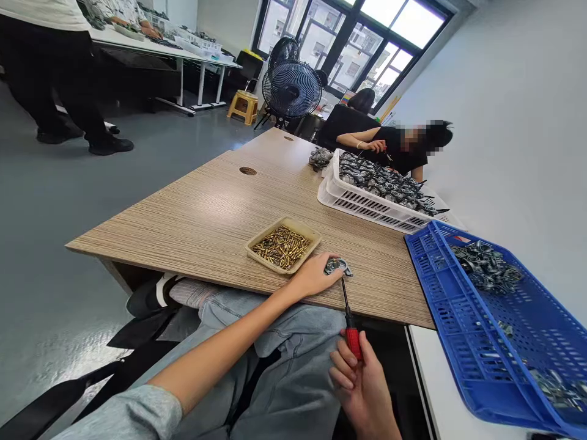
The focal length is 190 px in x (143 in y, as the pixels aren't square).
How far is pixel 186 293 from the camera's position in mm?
540

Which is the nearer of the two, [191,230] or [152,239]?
[152,239]

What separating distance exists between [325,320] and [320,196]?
50.5 centimetres

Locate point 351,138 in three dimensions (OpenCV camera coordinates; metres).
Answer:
(0.394, -0.726, 1.258)

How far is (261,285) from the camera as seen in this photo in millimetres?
394

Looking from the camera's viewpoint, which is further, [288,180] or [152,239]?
[288,180]

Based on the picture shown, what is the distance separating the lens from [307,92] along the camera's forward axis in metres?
1.38

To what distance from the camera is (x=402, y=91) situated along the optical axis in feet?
11.07

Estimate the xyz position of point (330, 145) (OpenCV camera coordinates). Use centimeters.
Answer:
(38.4, -100.4, 193.4)

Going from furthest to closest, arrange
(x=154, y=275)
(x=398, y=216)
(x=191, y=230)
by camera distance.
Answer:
(x=398, y=216) → (x=154, y=275) → (x=191, y=230)

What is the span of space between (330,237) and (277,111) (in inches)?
62.80

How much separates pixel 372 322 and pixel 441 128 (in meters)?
1.30

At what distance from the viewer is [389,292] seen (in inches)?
19.48

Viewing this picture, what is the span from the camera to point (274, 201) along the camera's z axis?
61.8cm

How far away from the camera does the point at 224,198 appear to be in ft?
1.81

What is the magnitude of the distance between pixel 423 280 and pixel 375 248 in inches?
7.48

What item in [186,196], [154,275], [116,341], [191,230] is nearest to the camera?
[191,230]

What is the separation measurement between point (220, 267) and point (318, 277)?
0.639 feet

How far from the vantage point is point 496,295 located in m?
0.65

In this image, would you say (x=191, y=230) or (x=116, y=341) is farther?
(x=116, y=341)

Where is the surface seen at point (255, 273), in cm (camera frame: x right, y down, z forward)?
(-7.5, 14.6, 40.7)

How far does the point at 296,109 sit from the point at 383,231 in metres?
1.56

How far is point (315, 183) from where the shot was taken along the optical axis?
0.82 m
